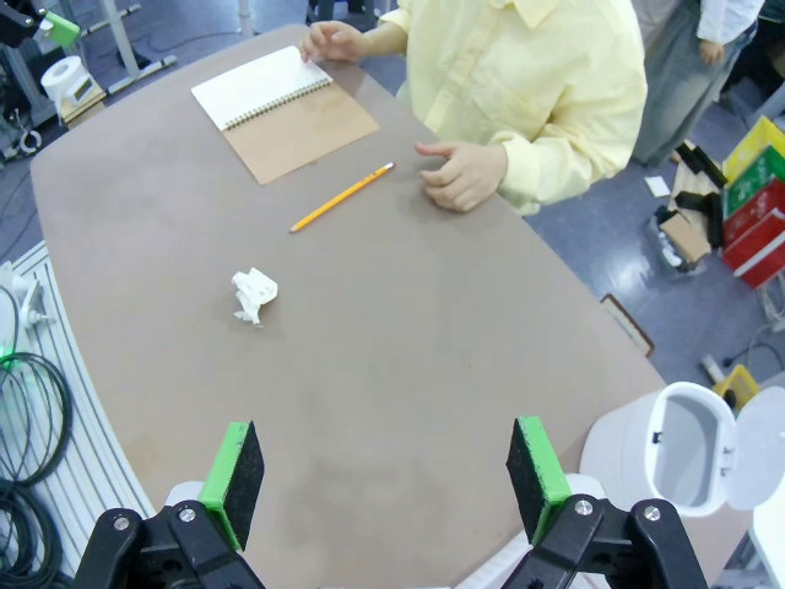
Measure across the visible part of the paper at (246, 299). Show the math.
True span ≈ 5.8 cm
Endpoints: (236, 316), (262, 274)
Span in pixels = sqrt((262 - 236)^2 + (316 - 274)^2) = 49 px
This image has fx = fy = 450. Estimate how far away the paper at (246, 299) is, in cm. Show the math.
Distance = focal length * true span / span in pixels = 450 * 5.8 / 49 = 53.3 cm
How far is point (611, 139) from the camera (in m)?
0.591
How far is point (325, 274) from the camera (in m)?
0.538
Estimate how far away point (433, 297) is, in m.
0.538
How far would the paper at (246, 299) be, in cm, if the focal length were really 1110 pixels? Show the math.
Distance = focal length * true span / span in pixels = 1110 * 5.8 / 49 = 131.4 cm
